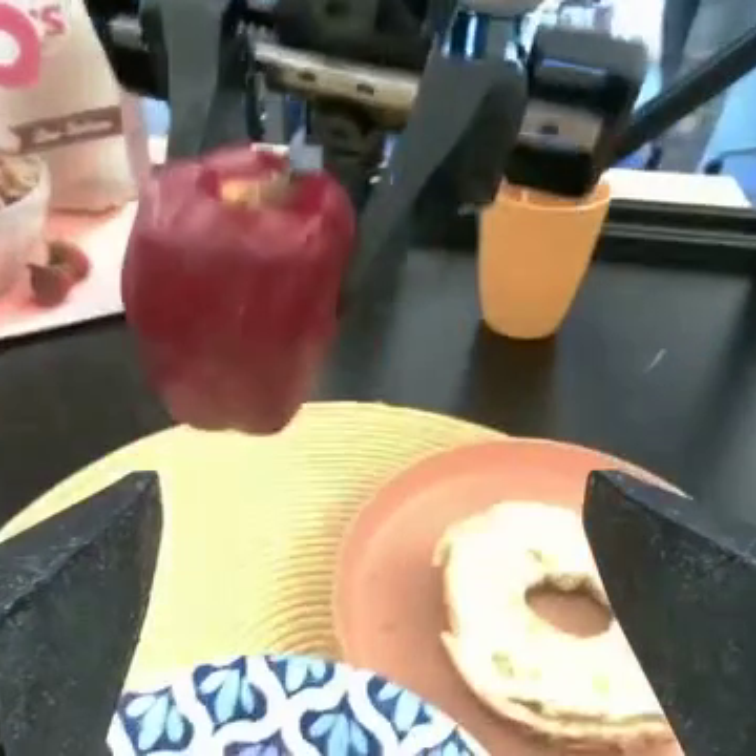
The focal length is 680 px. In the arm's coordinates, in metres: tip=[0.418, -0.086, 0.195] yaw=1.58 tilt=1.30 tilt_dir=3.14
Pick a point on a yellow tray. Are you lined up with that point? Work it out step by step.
Yellow tray: at (261, 494)
Spot straight below the gripper: below the picture
Gap right in the picture ≈ -0.035 m
Gap up in the picture ≈ 0.182 m
Picture right, in the arm's axes = (cos(yaw), sin(yaw)) = (cos(1.58), sin(1.58)) = (-0.009, 1.000)
Picture up, in the arm's axes = (-sin(yaw), cos(yaw)) = (-1.000, -0.009)
Move = gap right × picture right + gap up × picture up = -0.035 × (-0.009, 1.000) + 0.182 × (-1.000, -0.009) = (-0.182, -0.037) m
New position = tip + move = (0.418, -0.086) + (-0.182, -0.037) = (0.236, -0.123) m
Distance to move = √((-0.182)² + (-0.037)²) = 0.186 m
Lined up (within 0.02 m)? 0.186 ≥ 0.02, so no
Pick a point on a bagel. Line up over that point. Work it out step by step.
Bagel: at (561, 681)
Spot straight below the gripper: below the picture
Gap right in the picture ≈ 0.086 m
Gap up in the picture ≈ 0.065 m
Picture right, in the arm's axes = (cos(yaw), sin(yaw)) = (cos(1.58), sin(1.58)) = (-0.009, 1.000)
Picture up, in the arm's axes = (-sin(yaw), cos(yaw)) = (-1.000, -0.009)
Move = gap right × picture right + gap up × picture up = 0.086 × (-0.009, 1.000) + 0.065 × (-1.000, -0.009) = (-0.066, 0.085) m
New position = tip + move = (0.418, -0.086) + (-0.066, 0.085) = (0.352, -0.001) m
Distance to move = √((-0.066)² + 0.085²) = 0.108 m
Lined up to begin with (within 0.02 m)? 0.108 ≥ 0.02, so no
